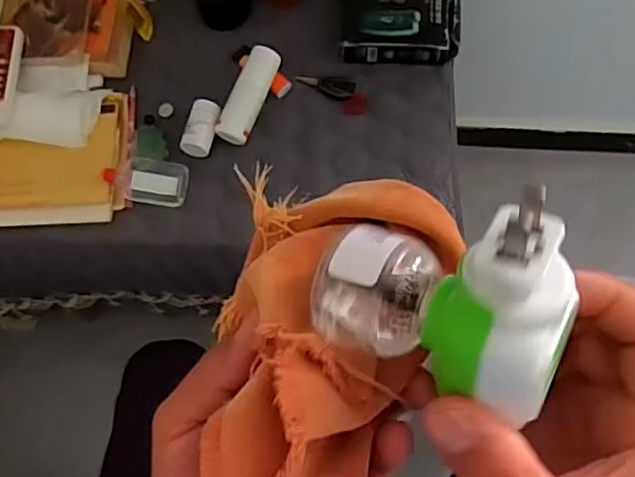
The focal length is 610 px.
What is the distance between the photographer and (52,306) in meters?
1.005

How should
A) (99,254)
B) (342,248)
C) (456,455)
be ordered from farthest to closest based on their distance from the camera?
(99,254) > (342,248) > (456,455)

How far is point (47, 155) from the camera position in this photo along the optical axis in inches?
27.41

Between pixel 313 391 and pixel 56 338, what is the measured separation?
1.176 metres

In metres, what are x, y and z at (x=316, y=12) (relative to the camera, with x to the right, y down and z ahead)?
(-0.002, -0.282, 0.760)

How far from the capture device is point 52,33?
722 mm

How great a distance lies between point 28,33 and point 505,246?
0.722 meters

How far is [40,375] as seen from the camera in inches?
48.64

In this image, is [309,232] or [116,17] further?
[116,17]

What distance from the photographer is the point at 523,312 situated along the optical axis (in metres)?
0.176

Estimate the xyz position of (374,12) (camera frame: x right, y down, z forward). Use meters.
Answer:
(0.068, -0.270, 0.723)

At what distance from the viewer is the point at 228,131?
701mm

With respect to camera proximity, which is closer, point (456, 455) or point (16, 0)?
point (456, 455)

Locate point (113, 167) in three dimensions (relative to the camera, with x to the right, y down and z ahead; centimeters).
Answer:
(-23.4, -8.1, 69.8)

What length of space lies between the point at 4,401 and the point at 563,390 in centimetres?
121.4

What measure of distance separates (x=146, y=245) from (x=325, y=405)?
558mm

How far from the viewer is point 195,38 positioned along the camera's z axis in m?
0.767

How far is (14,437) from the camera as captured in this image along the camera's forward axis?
1206 millimetres

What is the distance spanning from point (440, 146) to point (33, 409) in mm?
993

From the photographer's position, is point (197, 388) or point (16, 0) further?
point (16, 0)

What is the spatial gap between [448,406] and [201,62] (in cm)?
64.9

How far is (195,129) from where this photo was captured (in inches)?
27.41

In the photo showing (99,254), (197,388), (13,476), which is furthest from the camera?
(13,476)
